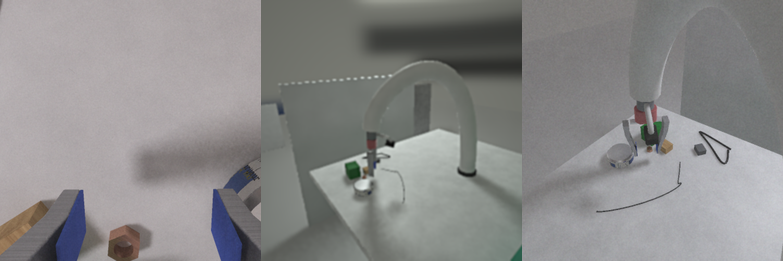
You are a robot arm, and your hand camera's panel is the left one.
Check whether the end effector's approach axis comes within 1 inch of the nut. No
